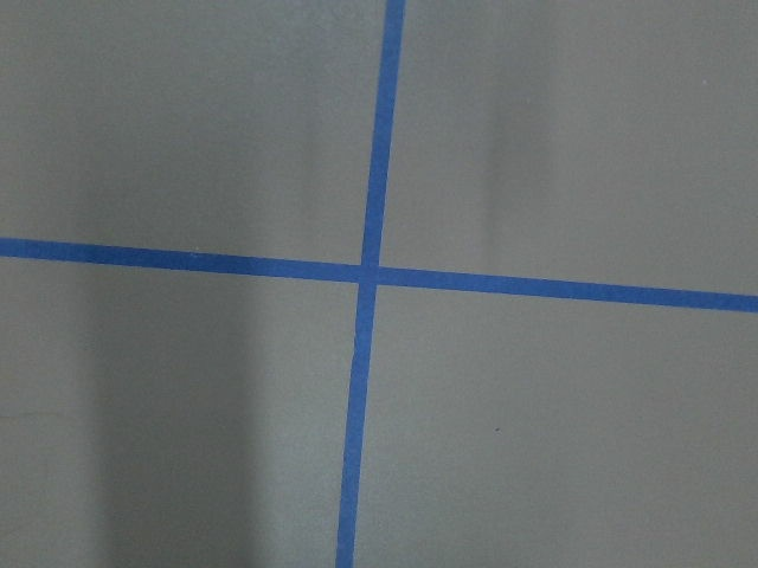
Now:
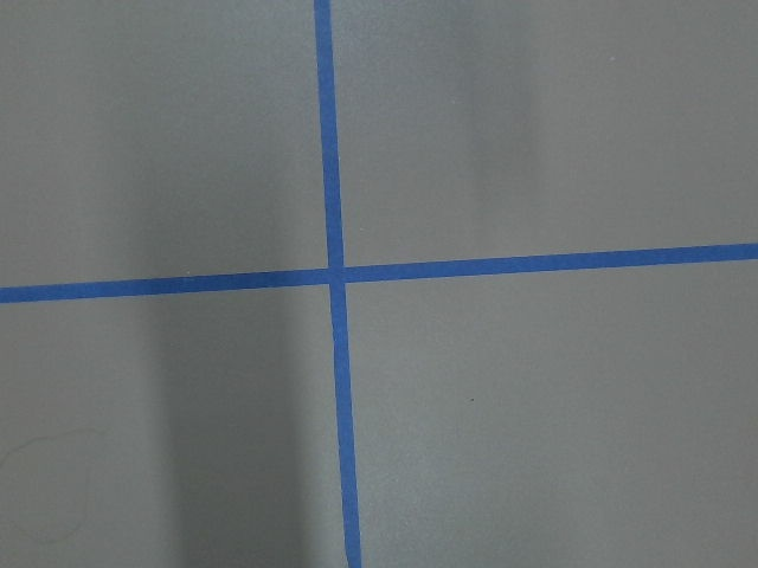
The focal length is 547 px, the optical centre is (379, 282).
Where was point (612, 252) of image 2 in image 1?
[667, 288]
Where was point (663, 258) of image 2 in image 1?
[717, 301]
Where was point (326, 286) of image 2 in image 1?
[354, 285]
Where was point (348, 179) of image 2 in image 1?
[396, 167]
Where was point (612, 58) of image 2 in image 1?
[701, 77]
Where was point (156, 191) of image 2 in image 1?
[172, 148]
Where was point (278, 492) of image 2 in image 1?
[271, 505]
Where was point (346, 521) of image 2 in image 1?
[341, 542]
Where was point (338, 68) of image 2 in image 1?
[402, 37]
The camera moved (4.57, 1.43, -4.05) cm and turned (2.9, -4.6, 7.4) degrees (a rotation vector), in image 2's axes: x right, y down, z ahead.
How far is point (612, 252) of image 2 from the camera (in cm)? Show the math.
In image 1: (667, 288)
Lens distortion: small
With the camera's turn undone = (667, 288) rotated by (-2.9, 4.6, -7.4) degrees = (726, 275)
Disparity in x = 726 - 612 = 114 px
Pixels from centre = 726 - 379 = 347 px
Depth = (focal length * move right - pixels from centre * move ahead) / disparity = (547 * 4.57 - 347 * (-4.05)) / 114 = (2499.79 - (-1405.35)) / 114 = 3905.14 / 114 = 34.3 cm
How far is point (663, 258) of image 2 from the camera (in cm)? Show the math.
In image 1: (717, 301)
Lens distortion: small
With the camera's turn undone = (717, 301) rotated by (-2.9, 4.6, -7.4) degrees = (783, 281)
Disparity in x = 783 - 663 = 120 px
Pixels from centre = 783 - 379 = 404 px
Depth = (focal length * move right - pixels from centre * move ahead) / disparity = (547 * 4.57 - 404 * (-4.05)) / 120 = (2499.79 - (-1636.2)) / 120 = 4135.99 / 120 = 34.5 cm
